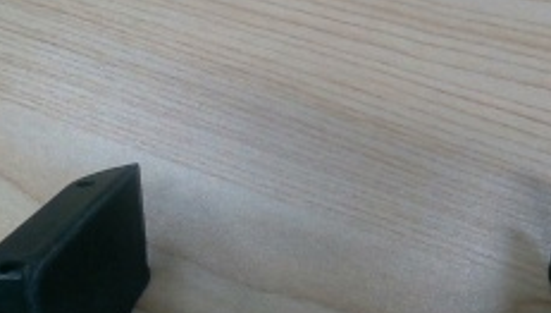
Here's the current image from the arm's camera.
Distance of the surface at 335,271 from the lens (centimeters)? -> The surface at 335,271 is at a depth of 10.3 centimeters.
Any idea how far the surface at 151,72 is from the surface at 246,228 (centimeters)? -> The distance of the surface at 151,72 from the surface at 246,228 is about 4.7 centimeters.
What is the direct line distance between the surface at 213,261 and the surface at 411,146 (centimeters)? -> The distance from the surface at 213,261 to the surface at 411,146 is 5.0 centimeters.
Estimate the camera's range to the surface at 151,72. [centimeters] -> The camera is separated from the surface at 151,72 by 12.8 centimeters.
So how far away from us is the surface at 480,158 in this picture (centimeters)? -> As far as I can tell, the surface at 480,158 is 11.3 centimeters from the camera.
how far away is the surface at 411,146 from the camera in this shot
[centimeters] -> The surface at 411,146 appears at a camera distance of 11.6 centimeters.
